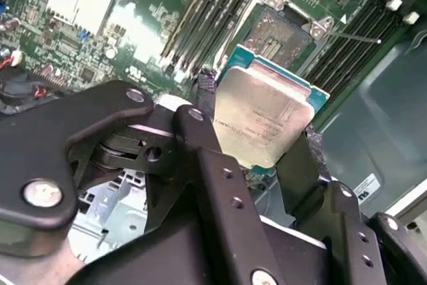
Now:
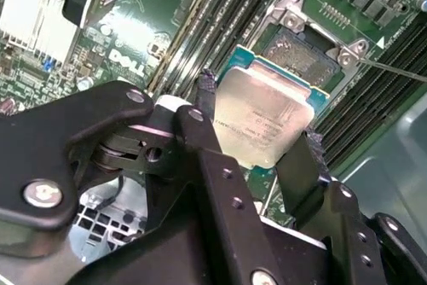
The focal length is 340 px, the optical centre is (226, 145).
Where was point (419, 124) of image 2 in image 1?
[377, 86]
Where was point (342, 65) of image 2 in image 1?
[313, 36]
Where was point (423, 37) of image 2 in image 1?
[375, 15]
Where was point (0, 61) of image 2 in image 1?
[44, 33]
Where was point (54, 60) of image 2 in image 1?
[88, 32]
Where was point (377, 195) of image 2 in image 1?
[343, 140]
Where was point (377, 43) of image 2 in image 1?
[341, 20]
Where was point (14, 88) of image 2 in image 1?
[53, 56]
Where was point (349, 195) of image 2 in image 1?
on the gripper
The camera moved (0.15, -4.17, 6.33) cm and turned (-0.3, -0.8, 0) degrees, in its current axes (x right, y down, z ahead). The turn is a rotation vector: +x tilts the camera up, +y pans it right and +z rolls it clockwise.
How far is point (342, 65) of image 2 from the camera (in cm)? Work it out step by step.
Same point in image 1: (313, 36)
Lens distortion: small
With the camera's turn undone = (313, 36) rotated by (0.3, 0.8, 0) degrees = (318, 34)
Shift in y = 34 - 65 = -31 px
Pixels from centre = 34 - 145 = -111 px
Depth = (focal length * move down - pixels from centre * move ahead) / shift = (340 * (-4.17) - (-111) * 6.33) / (-31) = (-1417.8 - (-702.63)) / (-31) = -715.17 / (-31) = 23.1 cm
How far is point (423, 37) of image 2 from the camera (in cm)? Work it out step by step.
Same point in image 1: (375, 15)
Lens distortion: small
With the camera's turn undone = (375, 15) rotated by (0.3, 0.8, 0) degrees = (381, 12)
Shift in x = 381 - 423 = -42 px
Pixels from centre = 381 - 226 = 155 px
Depth = (focal length * move right - pixels from centre * move ahead) / shift = (340 * 0.15 - 155 * 6.33) / (-42) = (51 - 981.15) / (-42) = -930.15 / (-42) = 22.1 cm
